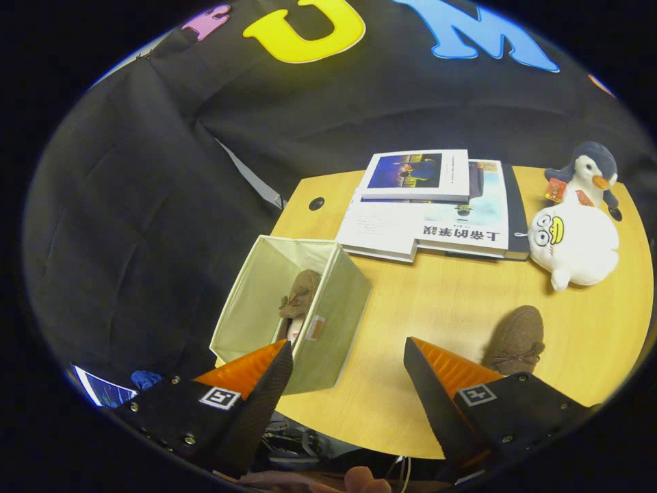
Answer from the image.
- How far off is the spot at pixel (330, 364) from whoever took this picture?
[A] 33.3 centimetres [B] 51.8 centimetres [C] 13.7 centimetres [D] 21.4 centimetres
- A
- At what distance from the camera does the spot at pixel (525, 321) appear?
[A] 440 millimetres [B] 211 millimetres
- B
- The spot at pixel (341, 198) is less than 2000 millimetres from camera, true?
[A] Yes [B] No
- A
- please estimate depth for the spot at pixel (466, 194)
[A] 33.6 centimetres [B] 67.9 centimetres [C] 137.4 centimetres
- A
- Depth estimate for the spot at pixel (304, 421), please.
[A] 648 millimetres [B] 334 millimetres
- B
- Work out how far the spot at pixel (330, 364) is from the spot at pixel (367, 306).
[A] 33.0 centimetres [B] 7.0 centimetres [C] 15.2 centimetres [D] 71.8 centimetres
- C
